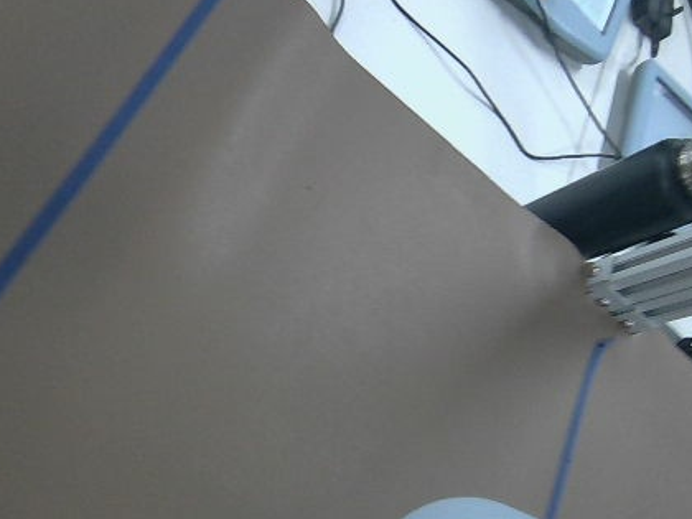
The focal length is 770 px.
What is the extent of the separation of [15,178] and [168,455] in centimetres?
16.6

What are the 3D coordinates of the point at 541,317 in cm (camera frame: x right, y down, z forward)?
(16.1, 4.8, 63.9)

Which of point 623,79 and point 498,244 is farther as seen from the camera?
point 623,79

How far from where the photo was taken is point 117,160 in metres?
0.433

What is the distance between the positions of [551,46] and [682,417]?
18.51 inches

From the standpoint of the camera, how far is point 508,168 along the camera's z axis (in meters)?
0.858

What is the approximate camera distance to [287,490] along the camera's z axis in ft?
1.474

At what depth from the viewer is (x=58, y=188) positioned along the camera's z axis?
0.406 metres

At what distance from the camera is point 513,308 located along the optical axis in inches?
24.48

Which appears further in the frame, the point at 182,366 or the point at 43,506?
the point at 182,366

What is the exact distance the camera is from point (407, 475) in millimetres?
514

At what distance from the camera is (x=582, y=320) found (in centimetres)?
66.7

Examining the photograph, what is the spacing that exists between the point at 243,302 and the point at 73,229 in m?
0.109

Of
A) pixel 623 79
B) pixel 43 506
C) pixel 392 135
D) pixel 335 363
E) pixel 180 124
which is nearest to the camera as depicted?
pixel 43 506

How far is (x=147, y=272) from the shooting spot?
427 mm

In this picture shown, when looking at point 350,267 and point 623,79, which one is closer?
point 350,267

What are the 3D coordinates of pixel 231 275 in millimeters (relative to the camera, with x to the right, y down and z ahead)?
(-69, 10, 463)

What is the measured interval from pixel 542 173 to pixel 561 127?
0.077 meters

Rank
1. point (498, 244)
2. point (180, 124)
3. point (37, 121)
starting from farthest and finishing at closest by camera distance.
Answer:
point (498, 244) > point (180, 124) > point (37, 121)

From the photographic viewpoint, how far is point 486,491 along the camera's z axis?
55.8 cm

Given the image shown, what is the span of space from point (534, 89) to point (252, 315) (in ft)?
1.942

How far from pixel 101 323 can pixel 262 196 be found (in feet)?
0.464

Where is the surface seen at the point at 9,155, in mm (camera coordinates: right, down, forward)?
(-173, -53, 393)
